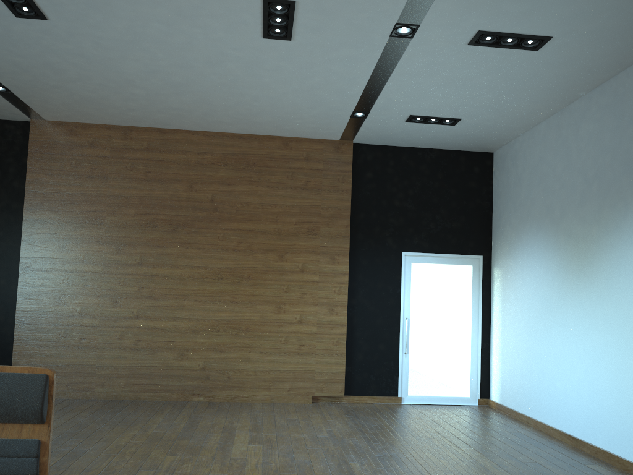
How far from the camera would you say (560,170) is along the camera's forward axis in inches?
246

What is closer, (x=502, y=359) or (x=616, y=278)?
(x=616, y=278)

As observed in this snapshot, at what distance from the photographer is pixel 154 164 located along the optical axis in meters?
7.55

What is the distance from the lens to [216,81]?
587cm

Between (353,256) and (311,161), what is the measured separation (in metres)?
1.48

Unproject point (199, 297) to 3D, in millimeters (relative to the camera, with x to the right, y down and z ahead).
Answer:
(-1602, 478, 7488)

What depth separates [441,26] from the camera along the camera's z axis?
4.52 metres

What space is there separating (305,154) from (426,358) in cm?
340

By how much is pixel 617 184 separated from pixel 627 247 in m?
0.64

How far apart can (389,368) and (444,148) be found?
3.31 metres

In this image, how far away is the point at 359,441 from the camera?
5.57 metres

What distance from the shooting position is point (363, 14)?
4388mm

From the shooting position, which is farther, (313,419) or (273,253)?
(273,253)

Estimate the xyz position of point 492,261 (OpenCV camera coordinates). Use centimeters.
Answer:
(258, -2, 802)

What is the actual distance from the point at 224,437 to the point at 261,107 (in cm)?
381

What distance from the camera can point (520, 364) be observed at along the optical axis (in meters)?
7.01

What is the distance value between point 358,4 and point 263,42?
1.06 m

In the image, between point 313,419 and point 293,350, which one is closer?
point 313,419

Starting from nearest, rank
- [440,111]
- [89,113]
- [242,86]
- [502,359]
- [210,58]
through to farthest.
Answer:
[210,58] < [242,86] < [440,111] < [89,113] < [502,359]

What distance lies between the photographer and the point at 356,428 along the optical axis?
6.13 meters

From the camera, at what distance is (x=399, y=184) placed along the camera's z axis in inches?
314

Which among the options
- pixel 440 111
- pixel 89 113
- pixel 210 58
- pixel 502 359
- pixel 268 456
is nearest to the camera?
pixel 268 456

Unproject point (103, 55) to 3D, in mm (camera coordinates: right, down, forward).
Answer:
(-2079, -2019, 5347)
